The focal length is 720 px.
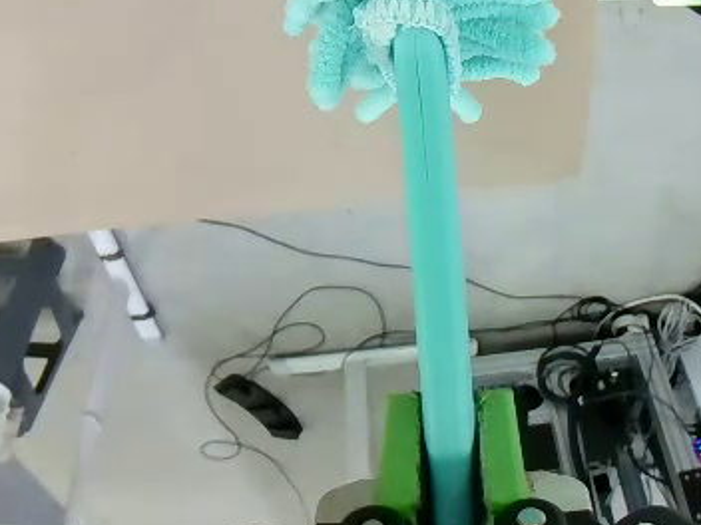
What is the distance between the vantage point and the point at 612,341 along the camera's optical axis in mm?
1868

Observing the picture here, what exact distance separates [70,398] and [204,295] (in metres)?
0.746

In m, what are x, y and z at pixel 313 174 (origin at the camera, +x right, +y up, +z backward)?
(-0.027, 0.064, -0.527)

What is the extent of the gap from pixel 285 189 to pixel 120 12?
180 mm

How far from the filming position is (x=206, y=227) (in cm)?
175.8

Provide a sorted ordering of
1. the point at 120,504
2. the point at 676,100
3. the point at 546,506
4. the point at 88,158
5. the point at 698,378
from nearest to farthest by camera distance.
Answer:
the point at 546,506 → the point at 88,158 → the point at 676,100 → the point at 698,378 → the point at 120,504

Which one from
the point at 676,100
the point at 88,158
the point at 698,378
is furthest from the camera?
the point at 698,378

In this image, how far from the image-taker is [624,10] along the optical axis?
135.5 cm

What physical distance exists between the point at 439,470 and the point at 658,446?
5.979 feet

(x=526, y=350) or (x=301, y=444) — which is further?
(x=301, y=444)

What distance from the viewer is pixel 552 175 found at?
0.535 metres

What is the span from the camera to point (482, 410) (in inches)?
5.34

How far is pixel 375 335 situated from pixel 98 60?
1632mm

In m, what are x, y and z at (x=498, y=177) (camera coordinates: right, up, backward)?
(0.112, 0.064, -0.536)

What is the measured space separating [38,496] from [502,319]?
2044mm

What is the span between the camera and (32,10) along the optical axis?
1.398ft

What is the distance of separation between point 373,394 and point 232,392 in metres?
0.438

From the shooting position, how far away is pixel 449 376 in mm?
128

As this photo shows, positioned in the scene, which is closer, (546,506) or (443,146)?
(546,506)

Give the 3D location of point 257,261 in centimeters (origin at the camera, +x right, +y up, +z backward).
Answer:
(-23.6, 0.1, -183.7)

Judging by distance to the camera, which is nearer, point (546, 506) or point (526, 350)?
point (546, 506)

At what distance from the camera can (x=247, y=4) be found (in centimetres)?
43.2

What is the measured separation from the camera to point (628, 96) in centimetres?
150.1
